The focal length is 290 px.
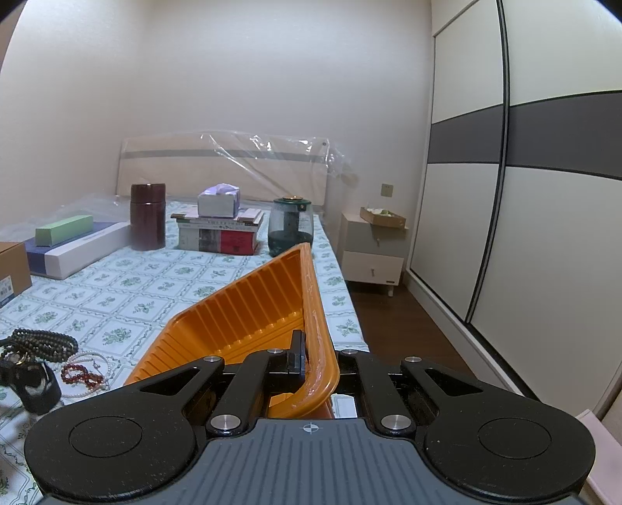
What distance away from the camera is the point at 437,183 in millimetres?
1683

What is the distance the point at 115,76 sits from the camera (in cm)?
145.8

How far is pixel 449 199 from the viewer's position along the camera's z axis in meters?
1.535

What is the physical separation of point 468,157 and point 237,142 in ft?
4.694

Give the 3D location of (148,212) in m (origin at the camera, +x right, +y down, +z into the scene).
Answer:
(-0.441, -0.154, 0.698)

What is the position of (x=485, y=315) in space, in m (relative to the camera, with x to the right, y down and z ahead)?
(0.809, 0.218, 1.155)

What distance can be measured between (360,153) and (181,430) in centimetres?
202.4

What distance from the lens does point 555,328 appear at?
2.350 feet

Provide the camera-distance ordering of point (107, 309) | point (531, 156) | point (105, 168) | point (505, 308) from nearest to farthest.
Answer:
point (107, 309)
point (531, 156)
point (505, 308)
point (105, 168)

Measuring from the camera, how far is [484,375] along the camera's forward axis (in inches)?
40.12

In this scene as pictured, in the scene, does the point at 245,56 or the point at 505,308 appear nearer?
the point at 505,308

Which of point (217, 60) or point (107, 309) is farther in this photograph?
point (217, 60)

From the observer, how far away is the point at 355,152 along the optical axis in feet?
6.096

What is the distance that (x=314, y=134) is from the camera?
1.810m

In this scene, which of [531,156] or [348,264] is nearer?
[531,156]

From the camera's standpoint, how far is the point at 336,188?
191.6 centimetres

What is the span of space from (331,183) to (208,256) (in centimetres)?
135.4

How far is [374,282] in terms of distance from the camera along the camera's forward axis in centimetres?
185.0

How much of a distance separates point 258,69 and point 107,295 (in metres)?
1.867

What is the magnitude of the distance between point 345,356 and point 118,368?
0.312 metres

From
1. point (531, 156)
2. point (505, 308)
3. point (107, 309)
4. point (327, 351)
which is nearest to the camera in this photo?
point (327, 351)

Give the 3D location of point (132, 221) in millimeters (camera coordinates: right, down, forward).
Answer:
(-499, -133, 700)

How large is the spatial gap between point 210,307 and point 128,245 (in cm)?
58.6
